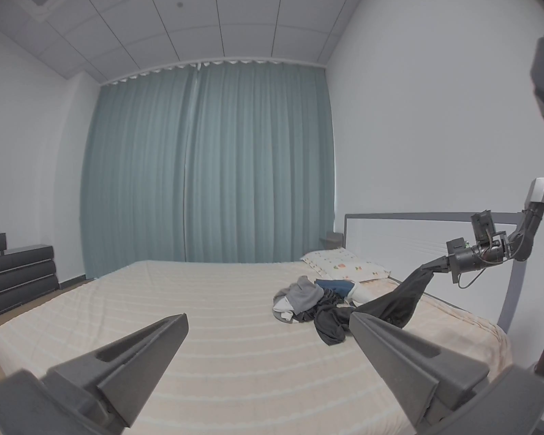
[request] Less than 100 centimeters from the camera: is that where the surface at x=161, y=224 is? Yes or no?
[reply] no
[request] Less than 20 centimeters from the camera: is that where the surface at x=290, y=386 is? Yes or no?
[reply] no
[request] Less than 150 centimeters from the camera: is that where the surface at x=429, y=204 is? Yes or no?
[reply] yes
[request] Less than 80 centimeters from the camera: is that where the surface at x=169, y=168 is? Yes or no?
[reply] no
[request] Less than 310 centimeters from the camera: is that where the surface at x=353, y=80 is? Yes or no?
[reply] yes
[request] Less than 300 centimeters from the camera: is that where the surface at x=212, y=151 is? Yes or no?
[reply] yes
